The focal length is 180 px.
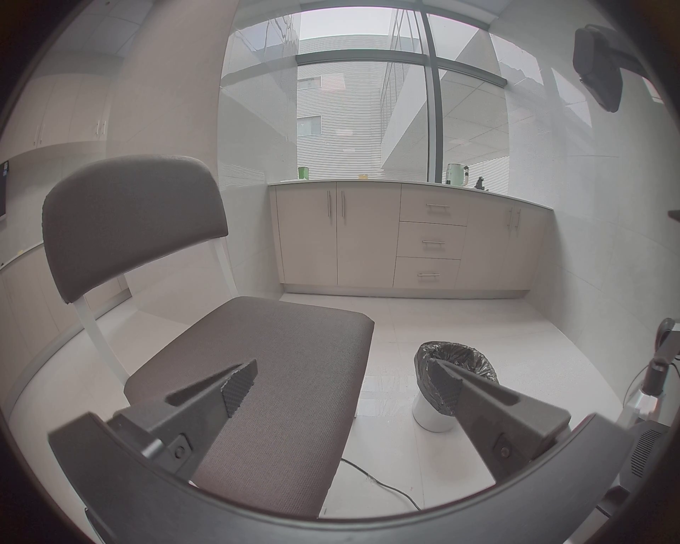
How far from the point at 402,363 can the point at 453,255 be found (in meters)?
0.763

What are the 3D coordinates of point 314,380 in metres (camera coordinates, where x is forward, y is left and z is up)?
(0.228, 0.034, -0.147)

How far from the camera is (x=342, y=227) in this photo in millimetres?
1091

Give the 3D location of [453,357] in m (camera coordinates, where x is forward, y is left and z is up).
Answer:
(0.530, -0.387, -0.289)

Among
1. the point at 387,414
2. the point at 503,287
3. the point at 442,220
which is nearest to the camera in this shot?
the point at 387,414

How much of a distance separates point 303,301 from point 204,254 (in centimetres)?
72.6

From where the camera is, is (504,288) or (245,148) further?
(504,288)

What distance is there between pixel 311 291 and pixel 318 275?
0.166 metres

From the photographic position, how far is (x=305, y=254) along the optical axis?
1184mm

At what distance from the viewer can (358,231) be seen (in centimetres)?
109.0

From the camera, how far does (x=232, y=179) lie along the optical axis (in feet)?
2.233

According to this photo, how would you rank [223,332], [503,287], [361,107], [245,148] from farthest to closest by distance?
1. [361,107]
2. [503,287]
3. [245,148]
4. [223,332]

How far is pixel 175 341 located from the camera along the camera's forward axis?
0.275 m

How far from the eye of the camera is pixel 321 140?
137.9 centimetres

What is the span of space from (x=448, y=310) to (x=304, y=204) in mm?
1166

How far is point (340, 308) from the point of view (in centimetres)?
118.9

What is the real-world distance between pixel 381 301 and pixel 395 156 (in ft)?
3.930

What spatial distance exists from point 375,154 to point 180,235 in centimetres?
155.4

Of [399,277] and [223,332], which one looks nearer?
[223,332]

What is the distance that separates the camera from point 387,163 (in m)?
1.385

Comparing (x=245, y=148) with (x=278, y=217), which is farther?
(x=278, y=217)

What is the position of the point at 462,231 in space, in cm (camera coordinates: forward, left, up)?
(101.1, -77.3, 25.7)

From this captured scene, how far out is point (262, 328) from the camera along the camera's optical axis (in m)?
0.329
